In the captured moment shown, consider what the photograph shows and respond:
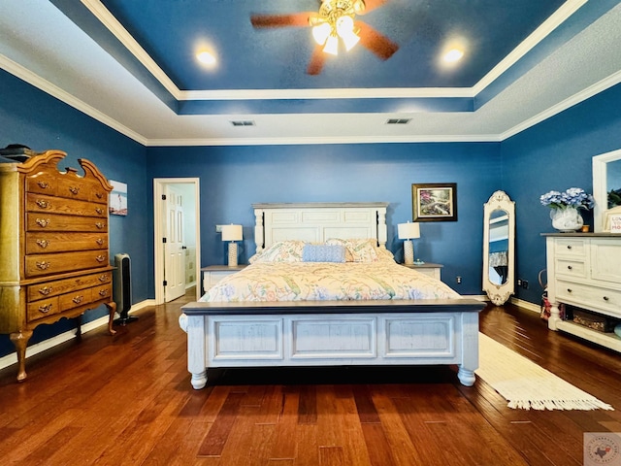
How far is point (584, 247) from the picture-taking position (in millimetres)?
2678

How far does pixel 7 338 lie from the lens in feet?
7.58

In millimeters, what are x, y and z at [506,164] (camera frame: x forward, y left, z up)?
(4293, -3033, 1061)

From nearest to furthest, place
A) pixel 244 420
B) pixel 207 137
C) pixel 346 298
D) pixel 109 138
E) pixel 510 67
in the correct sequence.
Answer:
pixel 244 420
pixel 346 298
pixel 510 67
pixel 109 138
pixel 207 137

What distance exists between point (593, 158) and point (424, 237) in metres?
2.07

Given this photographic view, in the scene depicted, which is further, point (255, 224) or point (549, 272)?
point (255, 224)

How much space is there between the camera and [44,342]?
265 cm

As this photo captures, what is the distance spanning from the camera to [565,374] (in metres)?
2.08

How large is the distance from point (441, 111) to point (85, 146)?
428 cm

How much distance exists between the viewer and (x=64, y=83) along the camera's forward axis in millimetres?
2701

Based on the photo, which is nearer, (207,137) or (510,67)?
(510,67)

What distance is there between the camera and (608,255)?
8.13 ft

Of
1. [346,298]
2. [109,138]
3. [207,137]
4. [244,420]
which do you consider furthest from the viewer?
[207,137]

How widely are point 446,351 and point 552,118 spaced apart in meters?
3.42

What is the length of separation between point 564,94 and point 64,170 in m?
5.53

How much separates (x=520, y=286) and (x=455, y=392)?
3023mm

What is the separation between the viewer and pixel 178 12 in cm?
214

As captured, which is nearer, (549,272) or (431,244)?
(549,272)

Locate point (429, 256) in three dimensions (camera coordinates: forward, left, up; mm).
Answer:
(4395, -1888, -378)

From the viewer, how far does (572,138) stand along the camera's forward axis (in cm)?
321

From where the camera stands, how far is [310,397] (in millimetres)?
1833

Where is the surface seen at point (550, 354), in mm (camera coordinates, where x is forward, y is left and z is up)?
(2410, -2092, -1061)

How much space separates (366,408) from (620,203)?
322 cm
